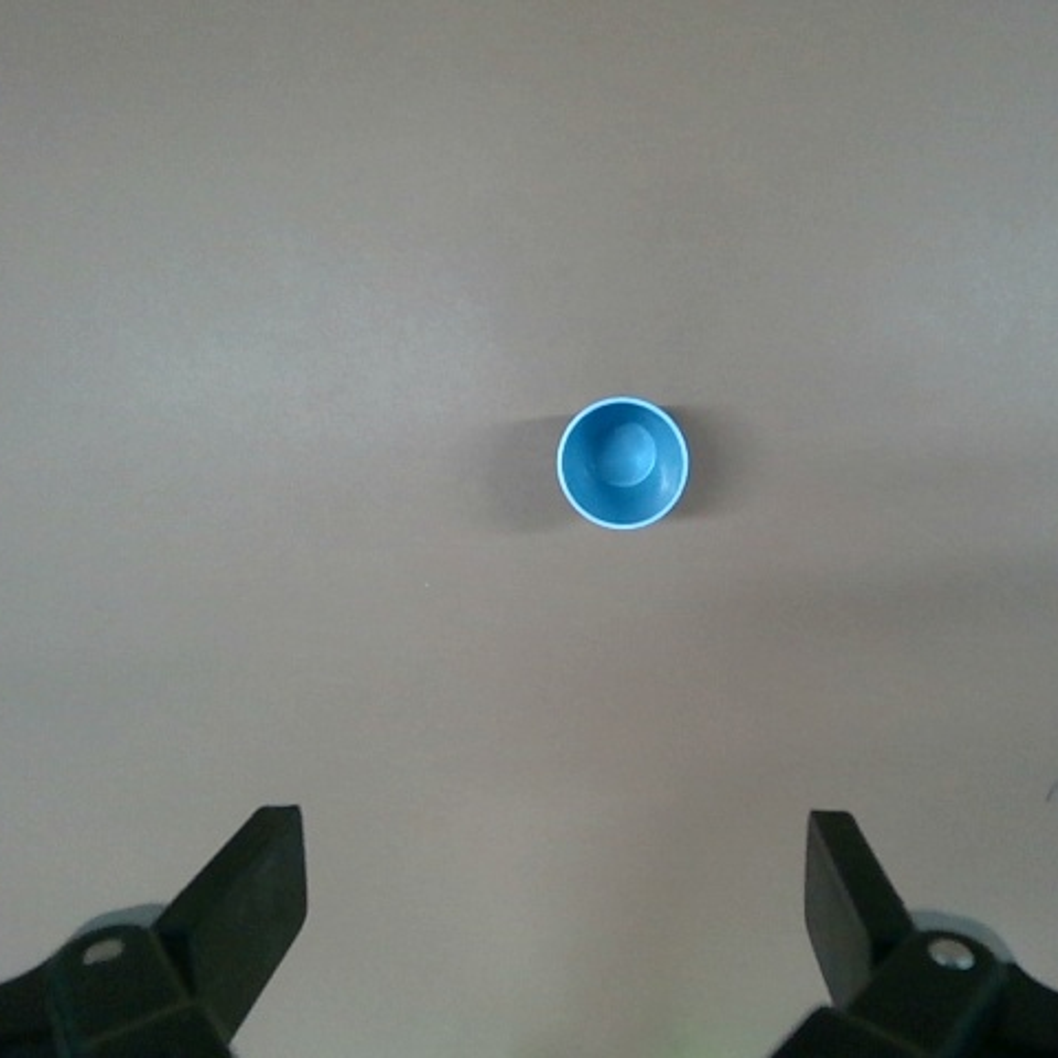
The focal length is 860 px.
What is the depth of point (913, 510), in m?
0.613
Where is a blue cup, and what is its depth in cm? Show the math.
Position in the image: (624, 457)
Opposite edges: (623, 397), (623, 527)
Size in pixels = 527 - 397 = 130 px
Physical size: about 8.6 cm
Depth = focal length * physical size / size in pixels = 860 * 8.6 / 130 = 56.9 cm
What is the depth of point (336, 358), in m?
0.600
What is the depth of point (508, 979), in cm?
67.1
